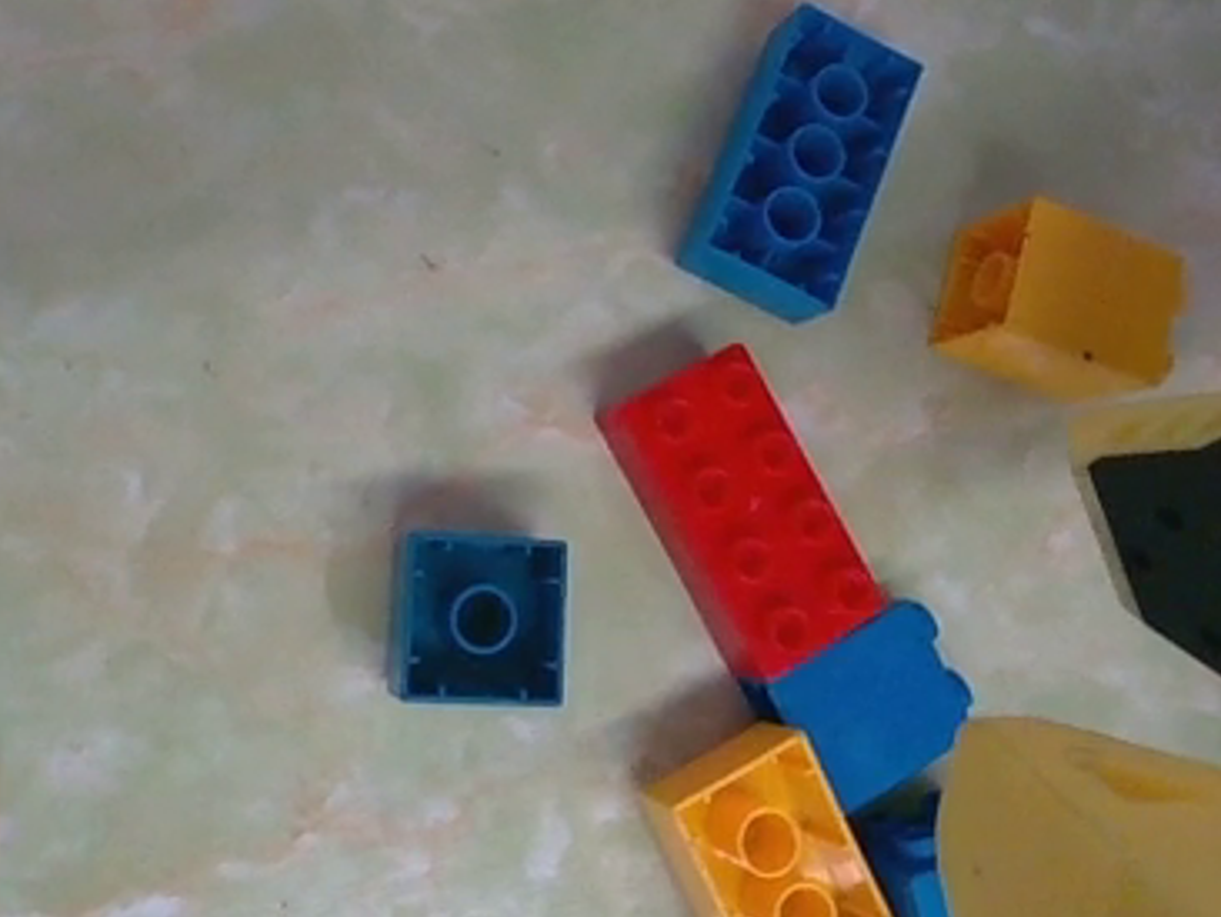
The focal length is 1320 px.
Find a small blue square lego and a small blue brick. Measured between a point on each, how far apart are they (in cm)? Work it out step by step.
Small blue square lego: at (482, 598), depth ≈ 26.2 cm
Small blue brick: at (902, 831), depth ≈ 26.5 cm
Gap across the image ≈ 9.9 cm
Depth gap = 26.5 - 26.2 = 0.3 cm
Straight-line distance = sqrt(gap across the image^2 + depth gap^2) = sqrt(9.9^2 + 0.3^2) = 9.9 cm
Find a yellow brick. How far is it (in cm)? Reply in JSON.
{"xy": [748, 821], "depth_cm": 25.6}
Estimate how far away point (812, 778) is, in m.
0.260
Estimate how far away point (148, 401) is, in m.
0.272
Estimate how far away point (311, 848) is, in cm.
26.1
